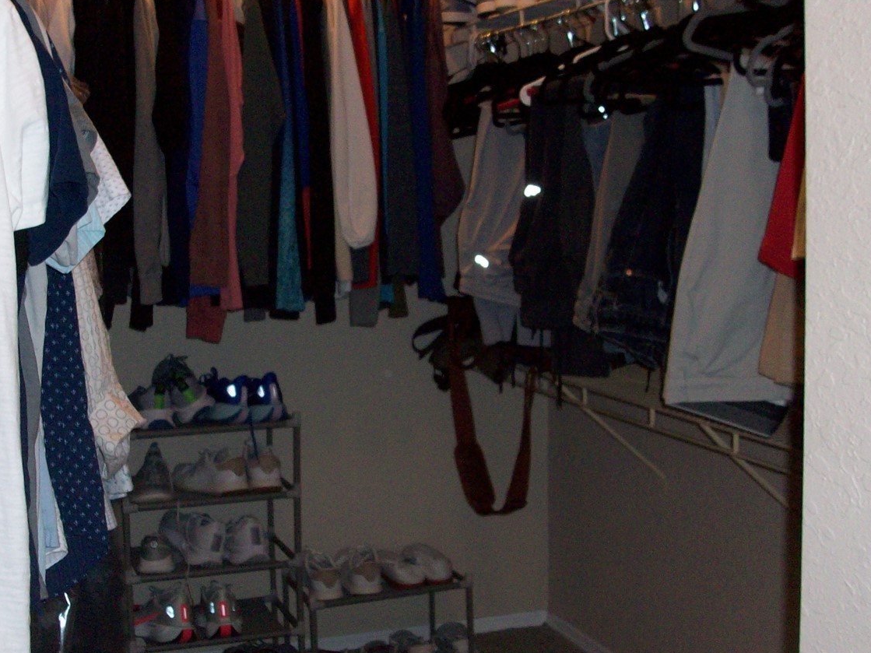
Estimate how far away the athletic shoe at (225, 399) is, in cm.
328.5
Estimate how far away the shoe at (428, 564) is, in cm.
352.0
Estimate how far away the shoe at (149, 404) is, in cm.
322.4
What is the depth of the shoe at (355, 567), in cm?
344.2
